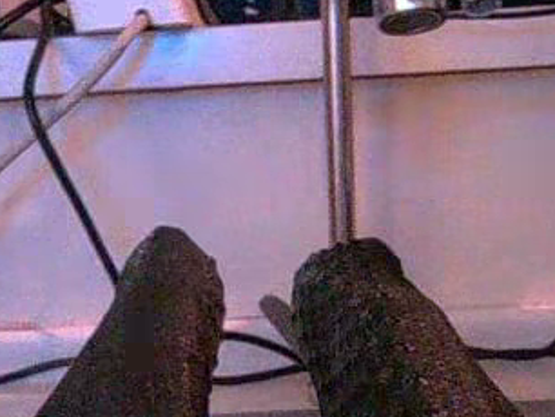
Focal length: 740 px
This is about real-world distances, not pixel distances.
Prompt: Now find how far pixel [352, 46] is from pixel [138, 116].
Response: Roughly 14.2 centimetres.

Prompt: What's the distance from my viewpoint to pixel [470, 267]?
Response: Roughly 51.0 centimetres.

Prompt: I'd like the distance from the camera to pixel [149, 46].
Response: Roughly 44.2 centimetres.

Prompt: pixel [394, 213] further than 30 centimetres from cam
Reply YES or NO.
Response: YES.

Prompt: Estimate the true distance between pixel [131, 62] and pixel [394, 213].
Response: Roughly 20.0 centimetres.

